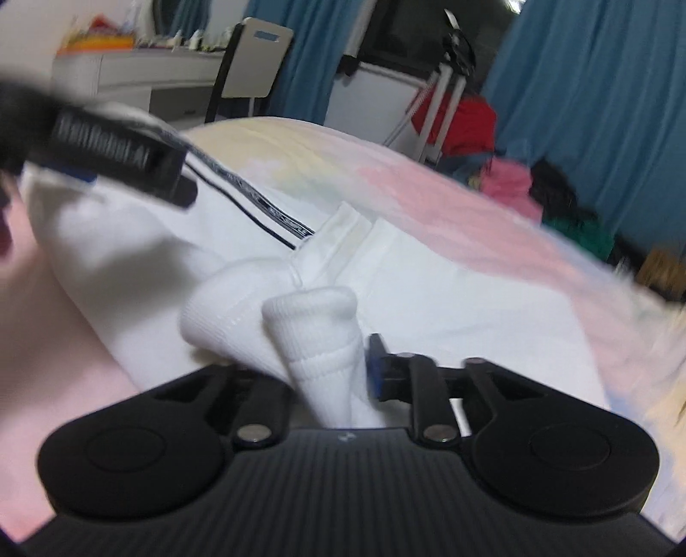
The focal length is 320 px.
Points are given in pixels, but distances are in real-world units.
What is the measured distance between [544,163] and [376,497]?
1723 millimetres

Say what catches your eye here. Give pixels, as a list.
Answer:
- ribbed white cuff (317,339)

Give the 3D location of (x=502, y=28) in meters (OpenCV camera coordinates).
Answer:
(0.879, -1.409, 1.284)

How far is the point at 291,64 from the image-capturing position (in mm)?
1791

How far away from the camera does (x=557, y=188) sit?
46.97 inches

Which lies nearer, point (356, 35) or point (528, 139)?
point (528, 139)

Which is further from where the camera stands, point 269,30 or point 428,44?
point 428,44

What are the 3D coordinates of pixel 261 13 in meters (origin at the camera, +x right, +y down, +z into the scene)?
(-0.655, -1.912, 1.716)

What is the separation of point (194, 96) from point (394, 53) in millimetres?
1315

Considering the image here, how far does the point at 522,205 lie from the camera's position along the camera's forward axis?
1.174 meters

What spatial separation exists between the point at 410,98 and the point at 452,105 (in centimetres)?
56.1

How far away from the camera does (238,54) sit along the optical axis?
3.727 feet

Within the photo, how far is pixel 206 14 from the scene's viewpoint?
1.485 m

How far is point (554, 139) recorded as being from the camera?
130.0 centimetres

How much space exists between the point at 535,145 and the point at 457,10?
0.979m

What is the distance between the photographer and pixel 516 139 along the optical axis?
4.581 ft

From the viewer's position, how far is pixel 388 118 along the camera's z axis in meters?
1.782
